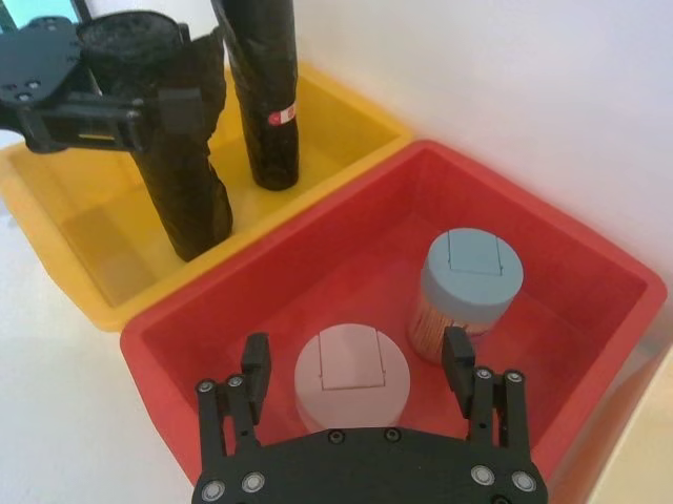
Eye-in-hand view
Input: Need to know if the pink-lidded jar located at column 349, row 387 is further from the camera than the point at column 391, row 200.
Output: no
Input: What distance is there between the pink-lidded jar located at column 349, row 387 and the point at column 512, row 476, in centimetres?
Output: 8.0 cm
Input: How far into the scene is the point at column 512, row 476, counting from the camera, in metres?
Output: 0.098 m
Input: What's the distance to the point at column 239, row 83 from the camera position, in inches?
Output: 10.8 in
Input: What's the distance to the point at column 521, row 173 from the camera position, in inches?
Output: 11.0 in
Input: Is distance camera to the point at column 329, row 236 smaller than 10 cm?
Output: no
